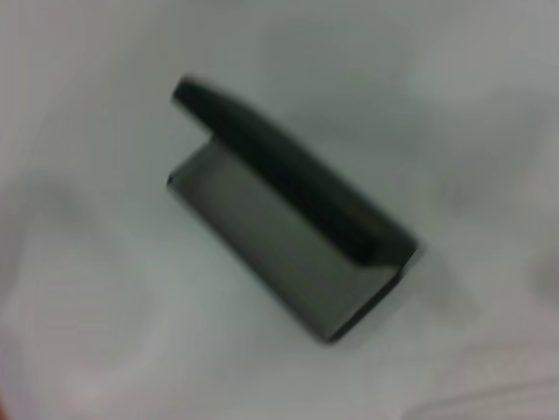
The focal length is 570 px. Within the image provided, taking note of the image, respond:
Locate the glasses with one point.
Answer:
(292,187)

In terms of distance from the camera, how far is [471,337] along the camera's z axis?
320 millimetres

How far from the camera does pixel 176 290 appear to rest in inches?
14.83

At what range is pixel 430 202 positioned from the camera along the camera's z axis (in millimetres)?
359

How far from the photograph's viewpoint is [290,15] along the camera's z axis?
1.475 feet

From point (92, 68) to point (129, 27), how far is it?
0.05 meters

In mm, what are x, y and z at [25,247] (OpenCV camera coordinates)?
(-184, 27, 420)

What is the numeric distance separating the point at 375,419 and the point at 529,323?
102 millimetres

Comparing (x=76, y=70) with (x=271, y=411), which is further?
(x=76, y=70)

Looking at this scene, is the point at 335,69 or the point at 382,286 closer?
the point at 382,286

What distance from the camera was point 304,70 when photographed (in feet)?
1.39

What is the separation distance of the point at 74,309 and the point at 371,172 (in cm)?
22.0

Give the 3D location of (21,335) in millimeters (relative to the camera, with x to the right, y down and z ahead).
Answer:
(-174, 85, 390)

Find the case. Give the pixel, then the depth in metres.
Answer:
[288,224], 0.374 metres

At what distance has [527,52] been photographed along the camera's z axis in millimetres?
389

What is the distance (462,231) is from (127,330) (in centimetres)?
22.2

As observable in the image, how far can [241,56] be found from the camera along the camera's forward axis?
44.5 centimetres

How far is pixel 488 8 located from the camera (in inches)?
16.19
